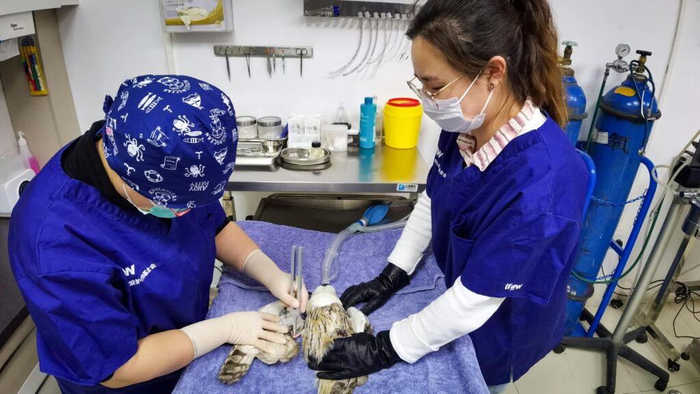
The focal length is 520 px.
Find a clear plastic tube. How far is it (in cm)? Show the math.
Pixel: (342, 238)
Edges: (320, 268), (405, 218)
Size in pixels = sqrt((405 - 320)**2 + (268 - 218)**2) = 99 px
Physical size ~ 28.5 cm
Distance from the camera = focal length * physical size / size in pixels = 520 * 28.5 / 99 = 149.7 cm
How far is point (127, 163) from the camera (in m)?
0.934
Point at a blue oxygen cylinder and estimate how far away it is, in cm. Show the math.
Pixel: (611, 176)
Edges: (567, 334), (644, 53)
Size in pixels = sqrt((644 - 567)**2 + (334 - 53)**2) = 291 px
Physical size ~ 114.9 cm
Distance from the camera = focal length * physical size / size in pixels = 520 * 114.9 / 291 = 205.3 cm
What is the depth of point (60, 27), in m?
2.052
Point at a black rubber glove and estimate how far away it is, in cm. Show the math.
Pixel: (356, 357)
Edges: (312, 369), (392, 346)
Size in pixels = sqrt((392 - 312)**2 + (369 - 346)**2) = 83 px
Physical size ~ 18.6 cm
Distance from the camera = focal length * physical size / size in pixels = 520 * 18.6 / 83 = 116.5 cm
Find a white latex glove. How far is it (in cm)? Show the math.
Pixel: (236, 332)
Edges: (184, 333), (286, 327)
Size in pixels = sqrt((286 - 184)**2 + (333 - 327)**2) = 102 px
Physical size ~ 22.9 cm
Distance from the camera = focal length * physical size / size in pixels = 520 * 22.9 / 102 = 116.7 cm
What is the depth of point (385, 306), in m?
1.359
